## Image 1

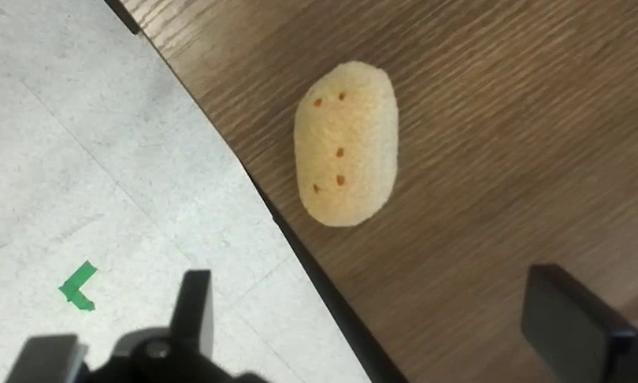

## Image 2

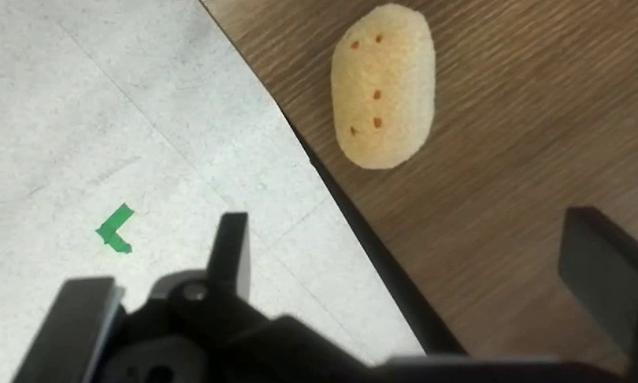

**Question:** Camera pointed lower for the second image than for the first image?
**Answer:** Yes.

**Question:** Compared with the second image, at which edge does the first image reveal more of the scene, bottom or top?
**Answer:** Top.

